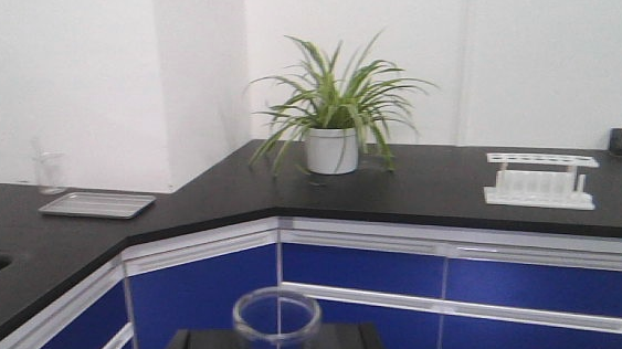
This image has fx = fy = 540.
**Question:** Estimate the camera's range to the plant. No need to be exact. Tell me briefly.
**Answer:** Close to 1.5 m.

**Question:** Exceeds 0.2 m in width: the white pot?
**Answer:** No.

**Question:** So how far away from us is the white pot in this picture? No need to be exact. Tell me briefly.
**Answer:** Looks like 1.5 m.

